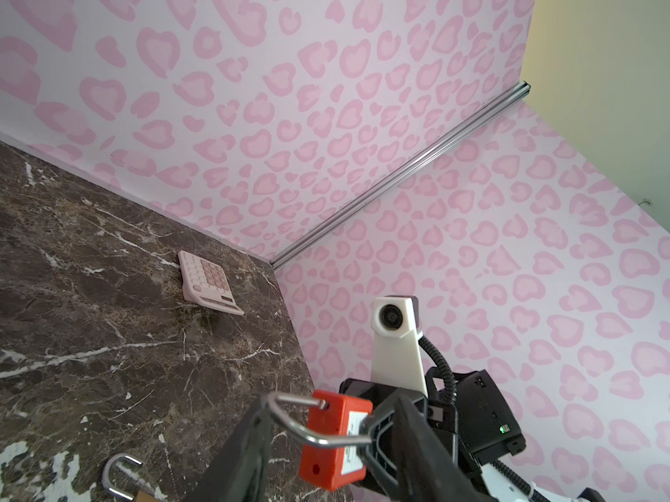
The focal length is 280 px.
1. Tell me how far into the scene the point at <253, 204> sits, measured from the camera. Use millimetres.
756 mm
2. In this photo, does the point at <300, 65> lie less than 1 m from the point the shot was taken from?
Yep
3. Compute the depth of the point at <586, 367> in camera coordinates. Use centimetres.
65.9 cm
